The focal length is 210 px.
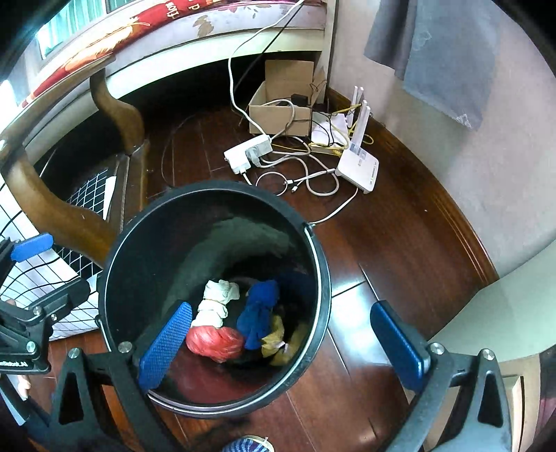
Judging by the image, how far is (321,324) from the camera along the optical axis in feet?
0.515

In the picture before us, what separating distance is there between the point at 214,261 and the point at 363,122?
1.738 ft

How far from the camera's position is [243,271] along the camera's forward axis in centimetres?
40.2

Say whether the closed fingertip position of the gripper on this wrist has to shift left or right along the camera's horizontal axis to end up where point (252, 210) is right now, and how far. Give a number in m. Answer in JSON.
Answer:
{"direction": "left", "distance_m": 0.033}

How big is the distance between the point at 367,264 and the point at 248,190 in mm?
334

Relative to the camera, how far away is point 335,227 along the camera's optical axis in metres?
0.488

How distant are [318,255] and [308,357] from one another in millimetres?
87

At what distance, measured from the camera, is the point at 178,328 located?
90mm

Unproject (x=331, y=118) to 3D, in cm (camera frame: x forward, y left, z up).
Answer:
(67.2, -18.5, 44.4)

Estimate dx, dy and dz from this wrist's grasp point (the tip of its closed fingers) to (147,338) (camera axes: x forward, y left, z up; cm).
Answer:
(-6.0, 5.6, -0.4)

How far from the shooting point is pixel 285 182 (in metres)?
0.543

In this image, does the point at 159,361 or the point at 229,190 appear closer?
the point at 159,361

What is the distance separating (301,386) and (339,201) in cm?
43.1

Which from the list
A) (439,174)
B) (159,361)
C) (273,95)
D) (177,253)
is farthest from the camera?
(273,95)

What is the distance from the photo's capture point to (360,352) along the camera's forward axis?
35.5 cm

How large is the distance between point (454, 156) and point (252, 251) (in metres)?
0.548

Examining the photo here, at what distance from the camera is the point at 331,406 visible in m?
0.304

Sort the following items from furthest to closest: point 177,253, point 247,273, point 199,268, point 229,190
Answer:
point 247,273, point 199,268, point 177,253, point 229,190

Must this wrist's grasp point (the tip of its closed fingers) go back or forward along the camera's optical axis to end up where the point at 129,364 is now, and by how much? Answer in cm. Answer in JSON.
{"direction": "back", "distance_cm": 7.5}

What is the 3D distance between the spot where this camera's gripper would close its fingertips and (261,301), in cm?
22.3

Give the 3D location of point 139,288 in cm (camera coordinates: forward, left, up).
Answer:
(22.9, 18.4, -6.3)

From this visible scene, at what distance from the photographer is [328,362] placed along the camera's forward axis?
0.349m

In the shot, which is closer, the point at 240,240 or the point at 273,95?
the point at 240,240

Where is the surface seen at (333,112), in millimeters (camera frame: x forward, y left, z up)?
(683, -199, 479)

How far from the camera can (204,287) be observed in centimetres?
39.0

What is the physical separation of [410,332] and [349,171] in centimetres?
50.9

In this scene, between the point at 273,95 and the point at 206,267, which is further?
the point at 273,95
